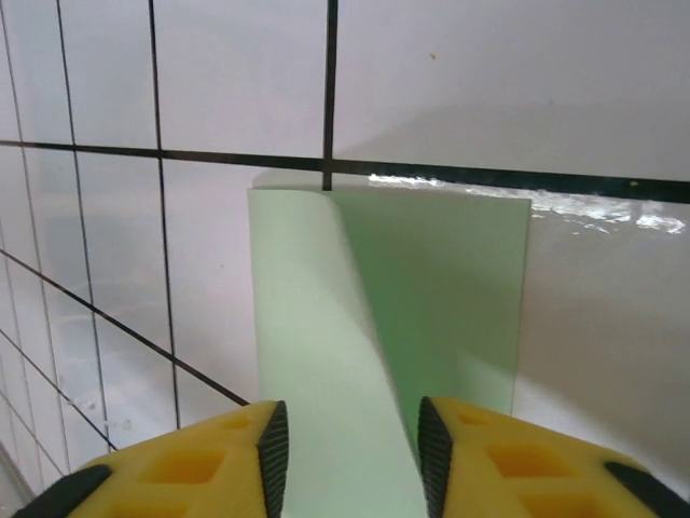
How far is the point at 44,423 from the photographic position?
41.0 cm

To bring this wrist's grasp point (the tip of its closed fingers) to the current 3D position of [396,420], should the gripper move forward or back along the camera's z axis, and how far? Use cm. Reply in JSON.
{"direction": "forward", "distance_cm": 3.5}

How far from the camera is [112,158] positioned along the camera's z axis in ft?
0.72

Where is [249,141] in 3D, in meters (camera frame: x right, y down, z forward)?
(-0.033, -0.042, 0.149)

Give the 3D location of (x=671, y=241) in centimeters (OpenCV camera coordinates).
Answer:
(6.1, -0.4, 7.8)

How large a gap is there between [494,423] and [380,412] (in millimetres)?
61

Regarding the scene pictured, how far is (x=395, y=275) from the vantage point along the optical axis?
4.69 inches

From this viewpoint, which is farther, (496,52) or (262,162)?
(262,162)

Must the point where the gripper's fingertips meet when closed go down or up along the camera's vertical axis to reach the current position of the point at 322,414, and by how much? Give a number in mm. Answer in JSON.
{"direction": "down", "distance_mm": 18}

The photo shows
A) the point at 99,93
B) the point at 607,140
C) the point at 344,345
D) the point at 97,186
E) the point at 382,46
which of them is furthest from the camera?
the point at 97,186

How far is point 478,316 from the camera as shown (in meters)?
0.10

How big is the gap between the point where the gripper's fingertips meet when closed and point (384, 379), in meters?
0.04

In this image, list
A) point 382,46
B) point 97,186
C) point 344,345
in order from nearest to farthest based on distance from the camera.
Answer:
point 382,46
point 344,345
point 97,186

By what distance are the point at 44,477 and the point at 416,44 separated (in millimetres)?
563

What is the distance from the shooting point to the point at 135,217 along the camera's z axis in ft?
0.70

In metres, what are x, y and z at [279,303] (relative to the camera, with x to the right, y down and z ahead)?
(-0.023, 0.014, 0.153)

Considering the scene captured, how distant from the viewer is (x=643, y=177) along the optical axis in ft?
0.26

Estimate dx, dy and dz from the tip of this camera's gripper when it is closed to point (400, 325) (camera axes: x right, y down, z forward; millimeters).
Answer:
(14, -17, 28)

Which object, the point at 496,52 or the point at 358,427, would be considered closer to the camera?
the point at 496,52

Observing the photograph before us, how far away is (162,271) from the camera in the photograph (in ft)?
0.67

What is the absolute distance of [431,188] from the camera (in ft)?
0.35

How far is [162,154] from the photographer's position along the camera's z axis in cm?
18.7

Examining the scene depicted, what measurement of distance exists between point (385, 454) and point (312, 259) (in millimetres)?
66

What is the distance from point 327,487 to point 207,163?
0.13m

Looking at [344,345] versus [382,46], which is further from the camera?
[344,345]

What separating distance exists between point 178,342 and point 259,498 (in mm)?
155
